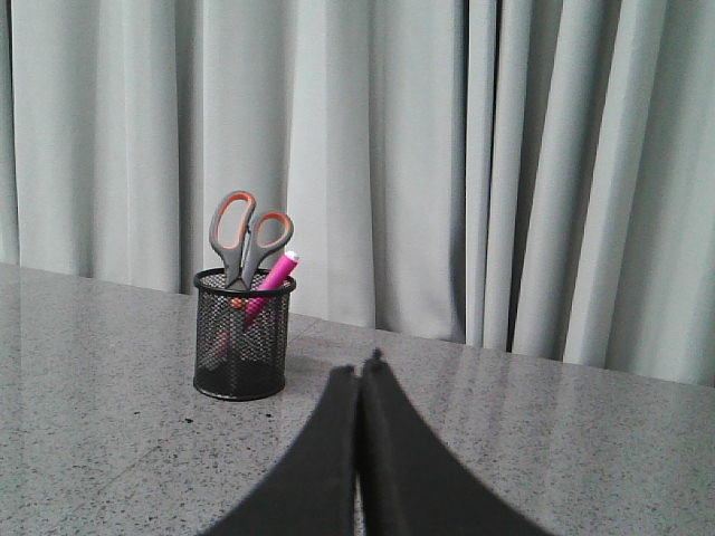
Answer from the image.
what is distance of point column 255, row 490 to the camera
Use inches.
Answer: Its depth is about 2.8 in.
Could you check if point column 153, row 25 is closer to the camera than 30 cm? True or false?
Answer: false
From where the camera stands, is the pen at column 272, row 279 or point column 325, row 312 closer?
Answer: Closer: the pen at column 272, row 279
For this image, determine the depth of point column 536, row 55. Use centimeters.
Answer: Around 63.3 cm.
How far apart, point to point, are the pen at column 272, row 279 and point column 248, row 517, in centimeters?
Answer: They're about 44.6 cm apart.
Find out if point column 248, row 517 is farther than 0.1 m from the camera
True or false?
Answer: false
